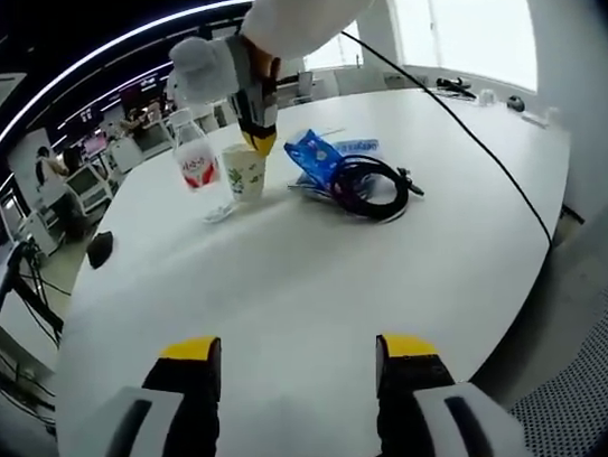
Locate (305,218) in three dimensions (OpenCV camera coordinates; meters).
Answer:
(0.001, -0.013, 0.315)

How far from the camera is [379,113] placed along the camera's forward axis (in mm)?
733

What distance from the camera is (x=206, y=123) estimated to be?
248.3cm

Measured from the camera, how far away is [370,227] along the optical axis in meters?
0.280

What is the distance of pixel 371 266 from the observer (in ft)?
0.766

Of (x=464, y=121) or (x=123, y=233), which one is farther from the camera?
(x=464, y=121)

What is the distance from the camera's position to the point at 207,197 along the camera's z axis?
16.73 inches

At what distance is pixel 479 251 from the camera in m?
0.215

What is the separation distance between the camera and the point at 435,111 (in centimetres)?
73.6

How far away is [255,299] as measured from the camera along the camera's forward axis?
0.738 feet

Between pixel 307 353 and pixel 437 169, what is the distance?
0.373 meters

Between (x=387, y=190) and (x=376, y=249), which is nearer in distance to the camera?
(x=376, y=249)

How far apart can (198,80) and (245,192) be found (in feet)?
0.656

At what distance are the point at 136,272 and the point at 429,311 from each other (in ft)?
1.245

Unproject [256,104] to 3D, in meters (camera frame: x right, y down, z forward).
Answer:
(-0.053, -0.142, 0.241)

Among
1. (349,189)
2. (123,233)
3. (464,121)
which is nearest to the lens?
(349,189)

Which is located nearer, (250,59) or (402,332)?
(402,332)

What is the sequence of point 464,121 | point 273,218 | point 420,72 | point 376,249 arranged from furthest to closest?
1. point 420,72
2. point 464,121
3. point 273,218
4. point 376,249

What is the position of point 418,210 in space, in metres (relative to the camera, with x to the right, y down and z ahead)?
(0.154, -0.025, 0.291)

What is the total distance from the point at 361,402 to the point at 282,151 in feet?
1.716

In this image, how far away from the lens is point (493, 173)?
0.338 meters

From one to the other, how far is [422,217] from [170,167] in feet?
2.441

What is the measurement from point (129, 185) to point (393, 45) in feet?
10.202
